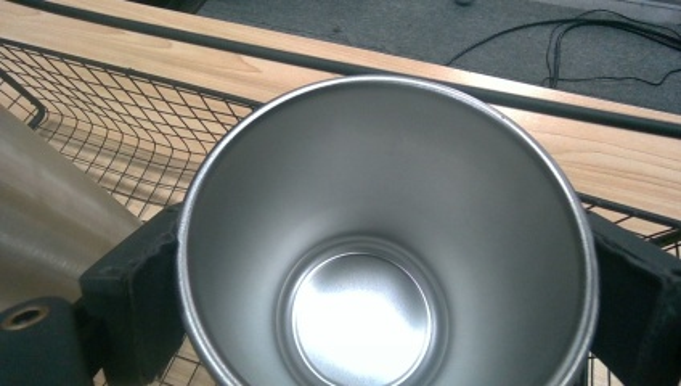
### For my depth test, please say which of the spot at <569, 84> and the open steel cup at <386, 242> is the farther object.
The spot at <569, 84>.

### Distance of the spot at <85, 28> relative to the open steel cup at <386, 242>, in millimetres? Roughly is fine.
~342 mm.

### Tell me the depth offset from the spot at <590, 288> to the spot at <85, 28>. Give it in millimetres. Roughly is fine.
~238 mm.

### The spot at <130, 285> closer than 26 mm to the lens? Yes or no?
No.

